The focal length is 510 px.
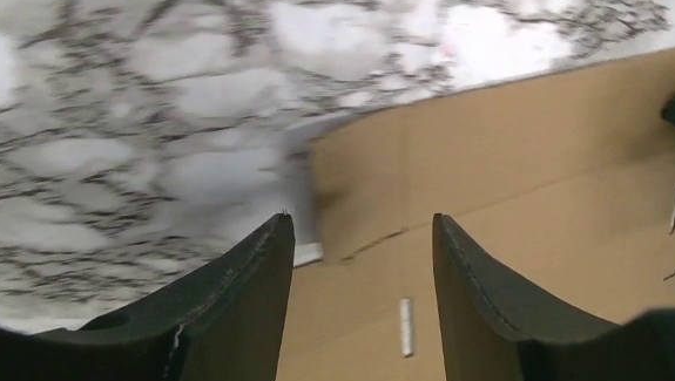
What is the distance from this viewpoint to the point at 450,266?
0.347 feet

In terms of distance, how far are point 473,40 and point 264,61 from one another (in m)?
0.075

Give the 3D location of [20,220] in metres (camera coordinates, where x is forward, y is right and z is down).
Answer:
(0.137, -0.080, 0.007)

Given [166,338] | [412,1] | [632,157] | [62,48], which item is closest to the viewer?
[166,338]

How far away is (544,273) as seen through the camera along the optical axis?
23.4 cm

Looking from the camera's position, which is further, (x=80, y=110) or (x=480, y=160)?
(x=480, y=160)

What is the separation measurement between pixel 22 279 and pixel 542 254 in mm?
198

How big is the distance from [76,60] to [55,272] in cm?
5.8

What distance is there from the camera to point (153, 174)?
14.6 cm

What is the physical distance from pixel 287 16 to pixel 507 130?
0.098 m

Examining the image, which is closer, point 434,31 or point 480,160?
point 434,31

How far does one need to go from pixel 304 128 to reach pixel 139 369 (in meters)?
0.109

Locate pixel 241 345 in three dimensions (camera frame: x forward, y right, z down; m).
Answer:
(0.095, -0.017, 0.028)

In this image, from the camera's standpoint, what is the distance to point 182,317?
0.079 metres

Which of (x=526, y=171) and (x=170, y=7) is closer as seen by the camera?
(x=170, y=7)

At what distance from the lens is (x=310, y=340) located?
0.190 metres

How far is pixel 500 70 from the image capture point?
182mm

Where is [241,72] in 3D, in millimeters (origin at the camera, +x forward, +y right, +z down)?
(145, -27, -34)

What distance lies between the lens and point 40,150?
13.3 centimetres

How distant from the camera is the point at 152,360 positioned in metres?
0.060

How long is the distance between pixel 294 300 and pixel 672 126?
0.671 ft

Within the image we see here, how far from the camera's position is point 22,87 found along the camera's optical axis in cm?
12.6

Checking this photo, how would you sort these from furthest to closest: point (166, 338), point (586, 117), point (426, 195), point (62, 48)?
point (586, 117) > point (426, 195) > point (62, 48) > point (166, 338)
